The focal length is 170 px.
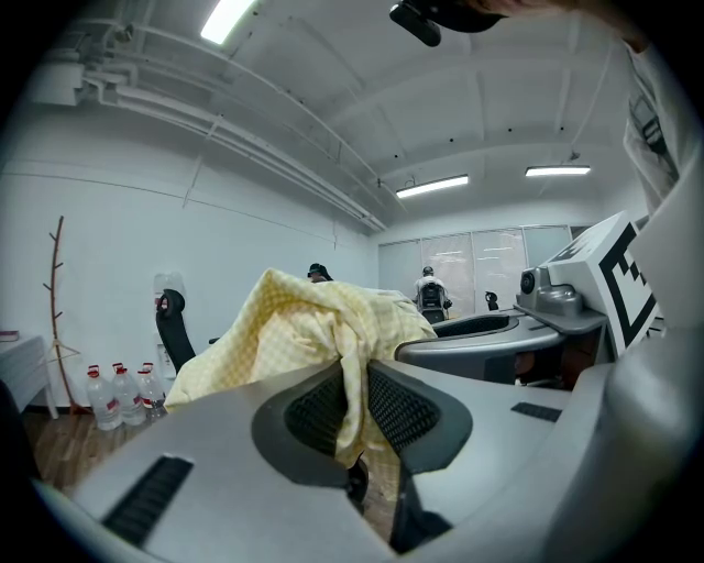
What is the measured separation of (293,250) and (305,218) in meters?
0.610

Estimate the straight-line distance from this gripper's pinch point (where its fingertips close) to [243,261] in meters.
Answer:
2.102

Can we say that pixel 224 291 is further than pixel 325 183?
No

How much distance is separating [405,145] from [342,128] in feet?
3.618

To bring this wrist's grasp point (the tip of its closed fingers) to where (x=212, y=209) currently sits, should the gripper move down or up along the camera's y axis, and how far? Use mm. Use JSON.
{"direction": "up", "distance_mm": 843}

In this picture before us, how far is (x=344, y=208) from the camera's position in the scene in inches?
109.88

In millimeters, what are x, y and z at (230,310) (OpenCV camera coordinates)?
(-1370, 326, 1592)

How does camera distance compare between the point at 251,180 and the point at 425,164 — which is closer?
the point at 251,180

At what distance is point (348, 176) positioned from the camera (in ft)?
10.045

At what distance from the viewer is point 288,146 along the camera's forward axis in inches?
77.33

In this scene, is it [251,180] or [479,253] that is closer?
[251,180]

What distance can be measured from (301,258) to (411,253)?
2.377 metres

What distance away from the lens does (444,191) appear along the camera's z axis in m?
3.112

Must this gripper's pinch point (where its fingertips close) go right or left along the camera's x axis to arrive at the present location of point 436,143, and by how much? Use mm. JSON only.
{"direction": "right", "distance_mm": 1402}

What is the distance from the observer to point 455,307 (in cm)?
302.9

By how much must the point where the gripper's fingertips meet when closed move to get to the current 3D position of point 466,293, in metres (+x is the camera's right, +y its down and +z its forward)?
(2.245, 0.177, 2.815)

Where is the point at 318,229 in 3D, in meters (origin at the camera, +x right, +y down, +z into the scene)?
(-0.605, -0.905, 2.765)

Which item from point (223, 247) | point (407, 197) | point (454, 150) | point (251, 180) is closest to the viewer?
point (223, 247)

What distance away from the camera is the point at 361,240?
3.857 metres

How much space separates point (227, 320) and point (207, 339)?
295 mm

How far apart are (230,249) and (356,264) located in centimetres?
250.5

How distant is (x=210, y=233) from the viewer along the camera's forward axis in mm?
1414

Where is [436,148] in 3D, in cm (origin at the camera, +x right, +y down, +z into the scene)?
(143.3, -230.4, 225.0)

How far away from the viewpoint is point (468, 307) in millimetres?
2898

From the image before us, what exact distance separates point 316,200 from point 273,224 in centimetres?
104.9

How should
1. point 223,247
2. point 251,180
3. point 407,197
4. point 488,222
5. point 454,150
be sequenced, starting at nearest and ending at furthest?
point 223,247, point 251,180, point 454,150, point 488,222, point 407,197

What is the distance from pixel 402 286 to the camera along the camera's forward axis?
367.5 centimetres
